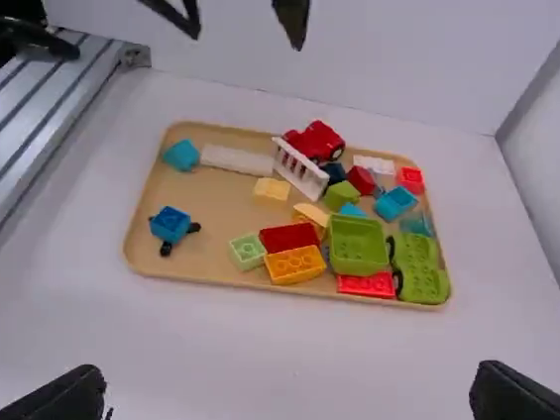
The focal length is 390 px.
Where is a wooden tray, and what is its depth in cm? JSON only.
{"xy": [214, 195], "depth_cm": 49.6}
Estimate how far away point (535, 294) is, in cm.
49.6
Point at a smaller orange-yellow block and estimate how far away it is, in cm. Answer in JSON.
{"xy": [291, 266], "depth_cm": 42.1}
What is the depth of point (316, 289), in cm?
43.2
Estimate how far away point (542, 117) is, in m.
0.632
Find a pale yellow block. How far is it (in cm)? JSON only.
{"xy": [270, 188], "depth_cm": 49.5}
